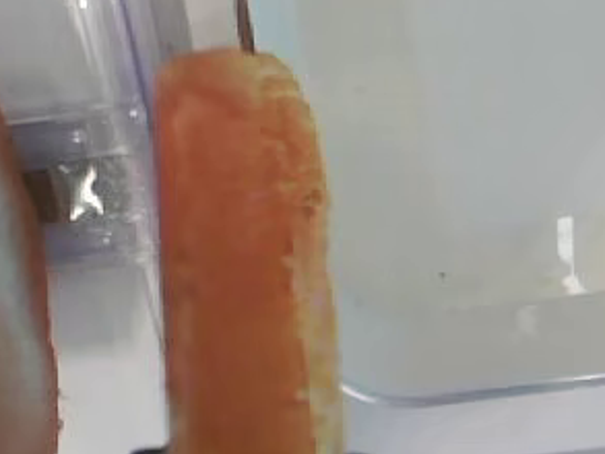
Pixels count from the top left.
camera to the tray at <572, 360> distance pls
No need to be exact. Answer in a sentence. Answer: Its depth is about 23 centimeters.
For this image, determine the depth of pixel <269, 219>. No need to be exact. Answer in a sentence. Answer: Its depth is about 10 centimeters.
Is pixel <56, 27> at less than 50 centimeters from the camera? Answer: yes
